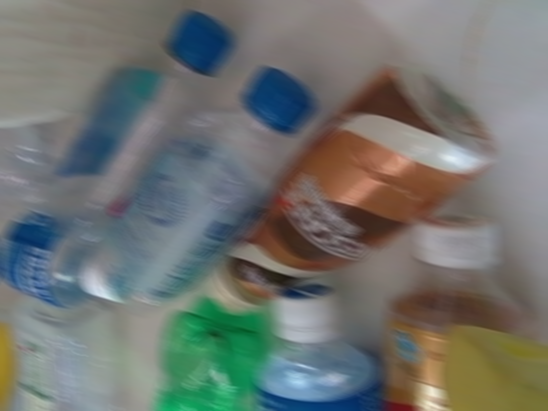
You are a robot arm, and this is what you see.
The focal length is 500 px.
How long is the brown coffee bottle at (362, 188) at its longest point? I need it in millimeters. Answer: 159 millimetres.
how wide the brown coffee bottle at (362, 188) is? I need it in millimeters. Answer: 54 millimetres.
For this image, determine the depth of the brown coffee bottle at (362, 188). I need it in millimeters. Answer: 200 millimetres.
